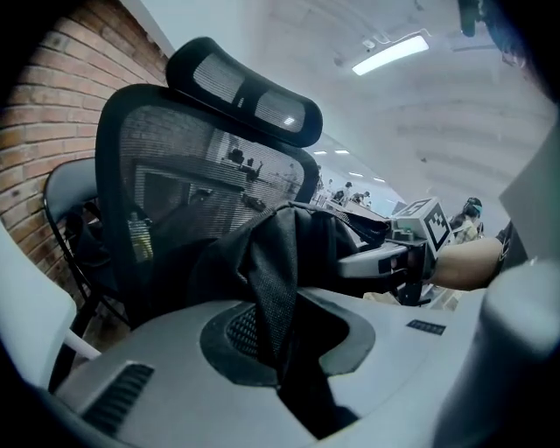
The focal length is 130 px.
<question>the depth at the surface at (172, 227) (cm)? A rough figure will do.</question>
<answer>around 20 centimetres</answer>
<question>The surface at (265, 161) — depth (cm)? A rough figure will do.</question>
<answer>around 30 centimetres</answer>
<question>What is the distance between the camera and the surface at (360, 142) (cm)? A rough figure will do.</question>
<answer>around 265 centimetres</answer>
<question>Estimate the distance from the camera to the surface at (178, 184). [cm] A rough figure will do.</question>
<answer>around 19 centimetres</answer>
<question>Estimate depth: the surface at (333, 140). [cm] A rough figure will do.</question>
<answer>around 268 centimetres</answer>
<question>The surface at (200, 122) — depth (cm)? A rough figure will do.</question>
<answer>around 18 centimetres</answer>
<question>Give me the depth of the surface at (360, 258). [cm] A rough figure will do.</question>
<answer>around 14 centimetres</answer>
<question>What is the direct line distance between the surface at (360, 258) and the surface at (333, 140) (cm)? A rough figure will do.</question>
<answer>around 343 centimetres</answer>
